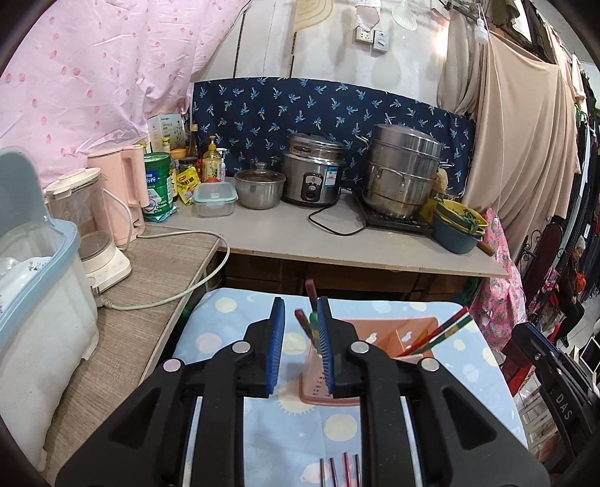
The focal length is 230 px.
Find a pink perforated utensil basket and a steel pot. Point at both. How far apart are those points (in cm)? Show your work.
Pink perforated utensil basket: pixel (394, 337), depth ≈ 29.6 cm
Steel pot: pixel (259, 186), depth ≈ 76.4 cm
Difference in the image plane ≈ 43.1 cm
Depth difference = 76.4 − 29.6 = 46.8 cm
Straight-line distance = √(difference in the image plane² + depth difference²) = √(43.1² + 46.8²) = 63.6 cm
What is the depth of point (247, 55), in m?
0.858
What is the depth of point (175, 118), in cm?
83.8
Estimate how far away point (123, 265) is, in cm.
37.4
